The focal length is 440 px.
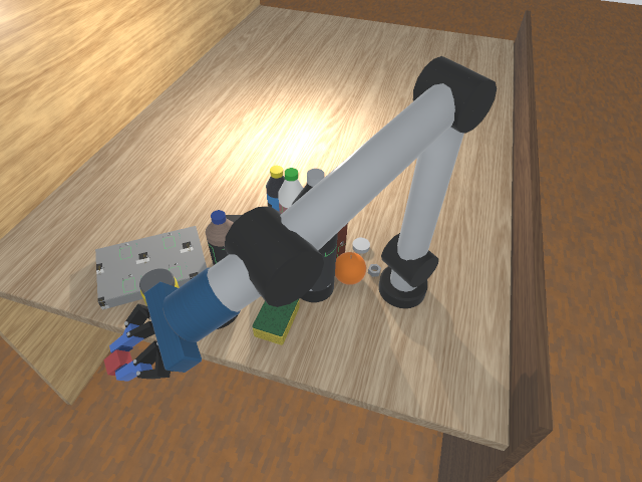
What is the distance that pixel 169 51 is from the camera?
1.504 m

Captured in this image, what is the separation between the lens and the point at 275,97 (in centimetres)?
151.3

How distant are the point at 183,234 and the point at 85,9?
648mm

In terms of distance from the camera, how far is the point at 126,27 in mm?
1286

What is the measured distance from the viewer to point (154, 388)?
1.482 m

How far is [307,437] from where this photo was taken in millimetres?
1384

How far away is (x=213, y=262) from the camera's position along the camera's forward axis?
3.234 feet

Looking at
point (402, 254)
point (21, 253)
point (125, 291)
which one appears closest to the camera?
point (402, 254)

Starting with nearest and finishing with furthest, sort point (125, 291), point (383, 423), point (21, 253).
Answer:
point (125, 291)
point (21, 253)
point (383, 423)

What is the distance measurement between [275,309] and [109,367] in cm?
39.2

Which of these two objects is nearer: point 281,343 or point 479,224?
point 281,343

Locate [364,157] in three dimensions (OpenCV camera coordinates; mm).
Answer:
(53, -101, 532)

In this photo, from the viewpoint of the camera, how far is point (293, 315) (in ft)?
2.927

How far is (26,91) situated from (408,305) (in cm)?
99.3

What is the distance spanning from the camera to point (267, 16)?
1.997 m

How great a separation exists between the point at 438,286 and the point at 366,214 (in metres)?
0.269

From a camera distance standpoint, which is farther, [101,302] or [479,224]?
[479,224]

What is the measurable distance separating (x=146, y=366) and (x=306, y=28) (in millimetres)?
1764

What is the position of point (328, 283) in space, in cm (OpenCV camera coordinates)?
(1.5, 8.8, 91.1)

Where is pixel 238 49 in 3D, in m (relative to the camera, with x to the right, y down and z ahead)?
(-0.330, -0.761, 1.761)

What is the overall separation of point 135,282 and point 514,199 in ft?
3.155

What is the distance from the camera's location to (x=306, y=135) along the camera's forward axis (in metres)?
1.365

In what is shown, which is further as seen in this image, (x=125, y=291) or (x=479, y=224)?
(x=479, y=224)
